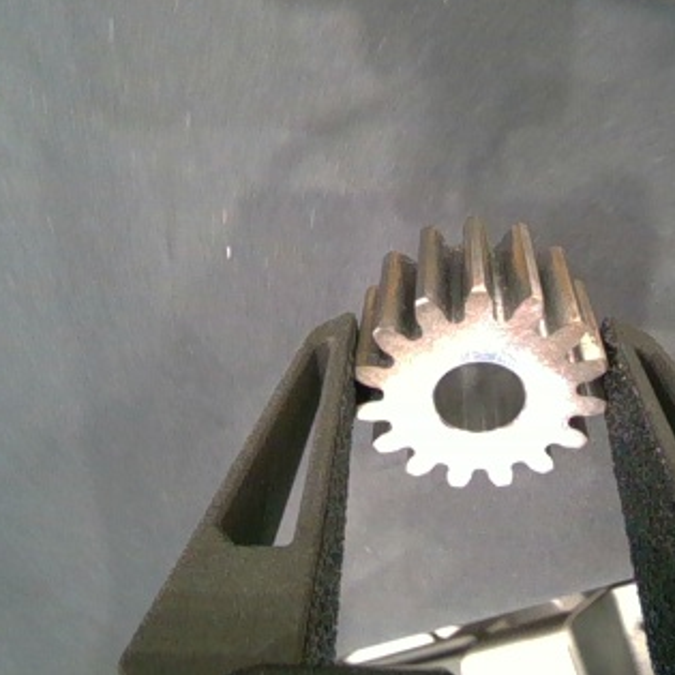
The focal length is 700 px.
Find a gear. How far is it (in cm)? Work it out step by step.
Pixel: (483, 361)
Edges: (358, 352), (603, 352)
Apparent span = 603 - 358 = 245 px
Physical span ~ 3.8 cm
Distance from the camera = focal length * physical span / apparent span = 700 * 3.8 / 245 = 10.9 cm
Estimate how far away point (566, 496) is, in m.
0.23
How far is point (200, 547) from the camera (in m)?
0.07
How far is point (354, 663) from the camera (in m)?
0.29
